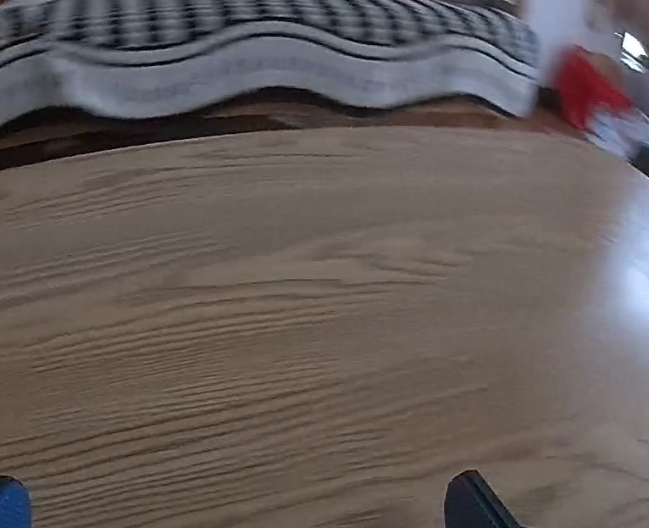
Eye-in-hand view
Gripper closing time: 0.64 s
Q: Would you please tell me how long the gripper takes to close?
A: 0.64 s
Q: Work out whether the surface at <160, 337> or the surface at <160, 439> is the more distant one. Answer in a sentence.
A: Comparing the surface at <160, 337> with the surface at <160, 439>, the object at greater depth is the surface at <160, 337>.
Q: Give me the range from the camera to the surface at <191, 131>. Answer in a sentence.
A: The photo places the surface at <191, 131> at a depth of 915 millimetres.
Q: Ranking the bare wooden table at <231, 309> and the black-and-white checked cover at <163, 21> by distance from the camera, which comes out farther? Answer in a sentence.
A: Comparing the black-and-white checked cover at <163, 21> and the bare wooden table at <231, 309>, the more distant object is the black-and-white checked cover.
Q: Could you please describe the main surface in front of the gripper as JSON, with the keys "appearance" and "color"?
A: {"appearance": "wood grain", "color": "light brown"}
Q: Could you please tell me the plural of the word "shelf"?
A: Shelves
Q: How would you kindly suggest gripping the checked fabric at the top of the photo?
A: Gently pinch its loose edge
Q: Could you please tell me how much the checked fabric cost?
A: The photo can't show its price
